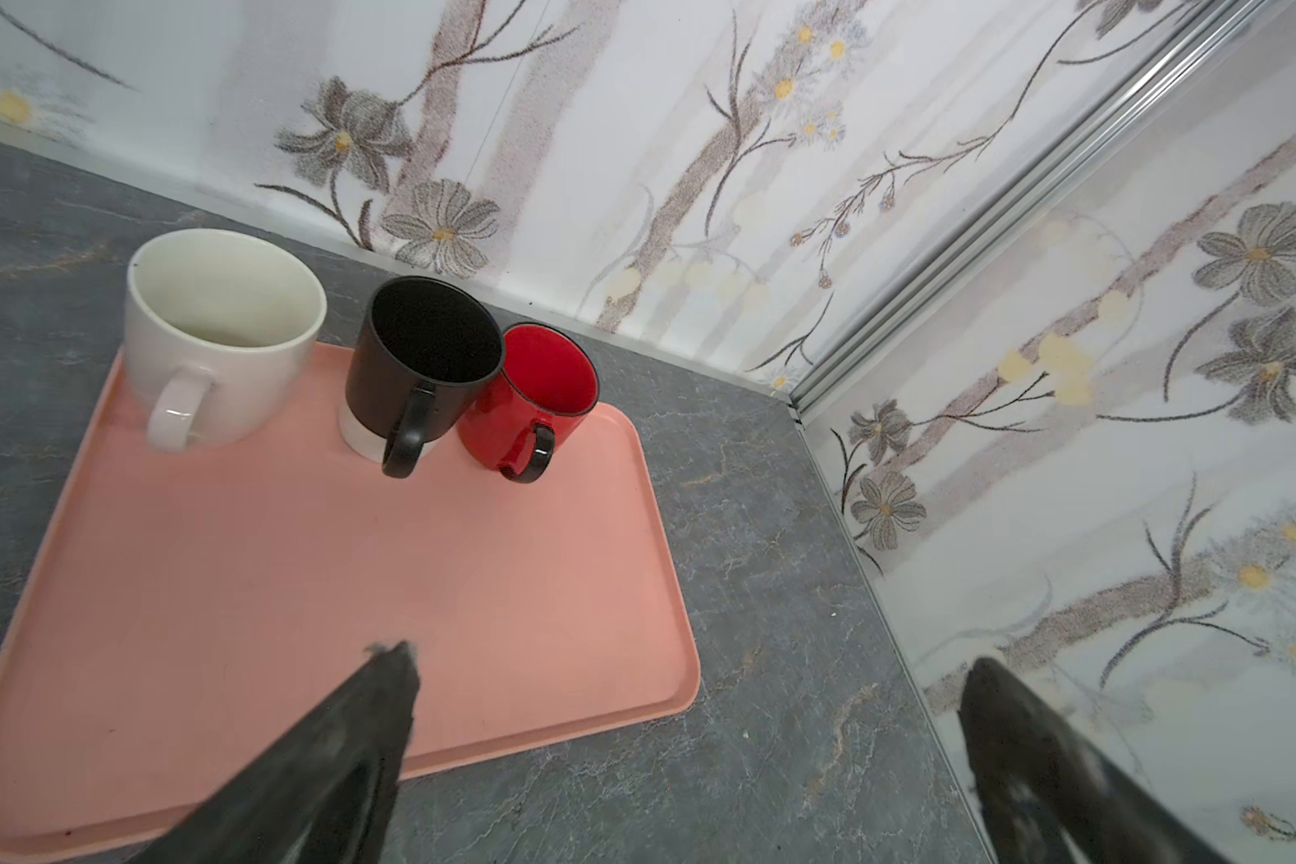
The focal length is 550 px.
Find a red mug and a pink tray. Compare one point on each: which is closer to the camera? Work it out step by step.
Red mug: pixel (533, 404), depth ~ 38.9 cm
Pink tray: pixel (226, 568), depth ~ 29.8 cm
Compare the depths: 29.8 < 38.9
Answer: pink tray
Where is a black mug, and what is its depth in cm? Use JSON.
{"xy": [429, 345], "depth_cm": 39.7}
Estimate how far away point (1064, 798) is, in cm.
6.8
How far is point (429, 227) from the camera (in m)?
0.54
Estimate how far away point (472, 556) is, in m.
0.39
